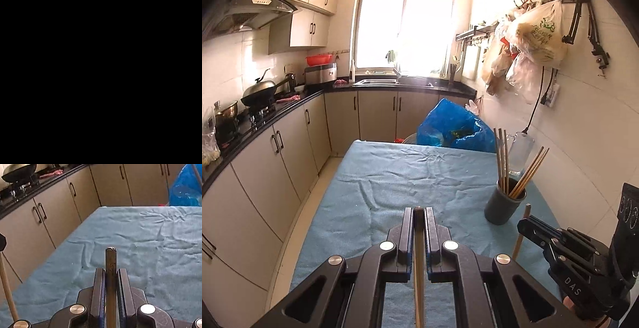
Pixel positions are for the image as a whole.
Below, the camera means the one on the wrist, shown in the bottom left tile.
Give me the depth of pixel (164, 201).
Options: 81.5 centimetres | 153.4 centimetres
153.4 centimetres
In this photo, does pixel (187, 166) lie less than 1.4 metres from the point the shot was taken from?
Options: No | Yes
Yes
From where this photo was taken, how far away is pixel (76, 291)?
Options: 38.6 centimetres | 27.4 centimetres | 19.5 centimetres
38.6 centimetres
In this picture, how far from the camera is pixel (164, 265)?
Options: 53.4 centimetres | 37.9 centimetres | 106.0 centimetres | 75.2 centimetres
37.9 centimetres
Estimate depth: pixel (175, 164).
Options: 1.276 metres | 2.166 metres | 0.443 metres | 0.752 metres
1.276 metres
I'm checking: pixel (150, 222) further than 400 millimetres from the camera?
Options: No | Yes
Yes
